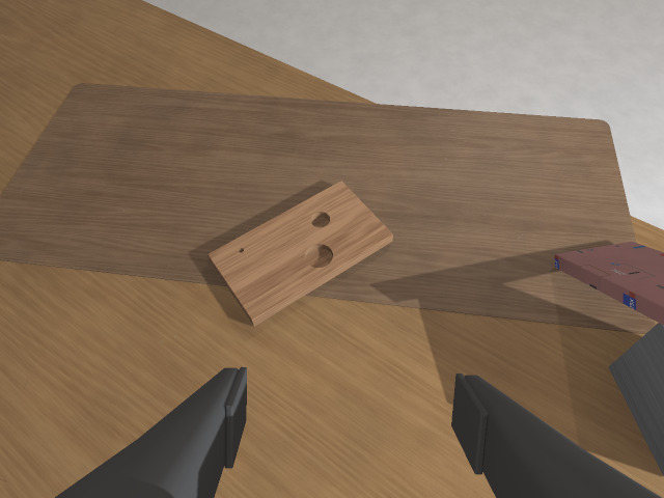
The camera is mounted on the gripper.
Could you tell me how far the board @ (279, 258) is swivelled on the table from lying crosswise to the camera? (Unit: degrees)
35°.

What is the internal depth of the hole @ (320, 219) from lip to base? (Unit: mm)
7 mm.

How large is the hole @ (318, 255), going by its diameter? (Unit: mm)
22 mm.

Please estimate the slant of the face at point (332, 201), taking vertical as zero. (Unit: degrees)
90°.

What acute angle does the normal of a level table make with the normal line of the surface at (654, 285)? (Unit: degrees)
41°.

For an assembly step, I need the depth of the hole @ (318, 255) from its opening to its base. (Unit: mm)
6 mm.

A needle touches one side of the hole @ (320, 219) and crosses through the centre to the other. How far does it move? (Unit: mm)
16 mm.

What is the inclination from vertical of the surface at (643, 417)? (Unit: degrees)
0°.

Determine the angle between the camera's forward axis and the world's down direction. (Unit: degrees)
34°.

